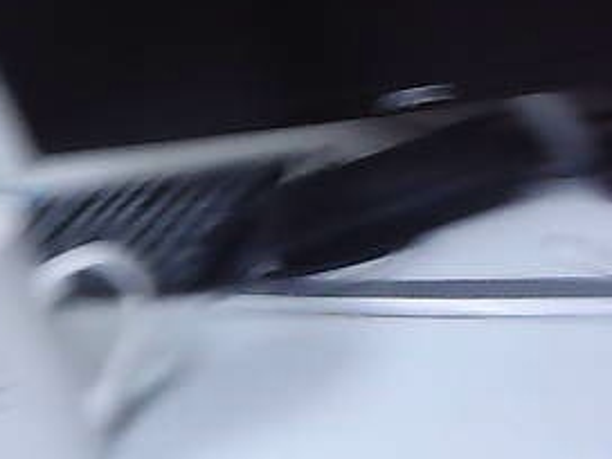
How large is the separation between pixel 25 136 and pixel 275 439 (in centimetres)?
28.3

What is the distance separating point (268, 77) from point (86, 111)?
0.129 m

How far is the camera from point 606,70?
0.441 meters

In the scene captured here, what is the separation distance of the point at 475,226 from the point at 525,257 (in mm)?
48

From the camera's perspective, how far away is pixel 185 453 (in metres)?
0.451

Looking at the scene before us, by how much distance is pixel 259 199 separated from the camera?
0.597m

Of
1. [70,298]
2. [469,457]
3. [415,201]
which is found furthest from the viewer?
[70,298]

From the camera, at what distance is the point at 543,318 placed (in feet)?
1.499

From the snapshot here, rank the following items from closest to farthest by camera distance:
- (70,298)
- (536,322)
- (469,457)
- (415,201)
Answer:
(469,457) → (536,322) → (415,201) → (70,298)

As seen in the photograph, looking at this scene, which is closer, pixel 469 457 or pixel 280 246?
pixel 469 457

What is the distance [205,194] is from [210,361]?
153mm

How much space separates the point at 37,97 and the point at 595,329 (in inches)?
13.47

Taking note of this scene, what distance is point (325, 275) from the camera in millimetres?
549

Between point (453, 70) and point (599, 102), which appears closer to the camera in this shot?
point (453, 70)

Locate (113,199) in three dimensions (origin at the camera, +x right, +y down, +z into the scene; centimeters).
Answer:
(-13.1, -2.1, 68.7)

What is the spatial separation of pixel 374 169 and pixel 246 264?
89 mm

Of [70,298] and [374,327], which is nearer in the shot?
[374,327]

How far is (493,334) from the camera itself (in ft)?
1.504

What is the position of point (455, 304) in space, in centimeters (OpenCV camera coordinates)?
(6.9, 3.5, 48.3)

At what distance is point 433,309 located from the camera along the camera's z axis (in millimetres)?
488

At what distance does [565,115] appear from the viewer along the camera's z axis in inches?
20.71

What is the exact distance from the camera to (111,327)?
22.73 inches

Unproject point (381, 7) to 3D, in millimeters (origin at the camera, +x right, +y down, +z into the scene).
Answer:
(34, -100, 467)
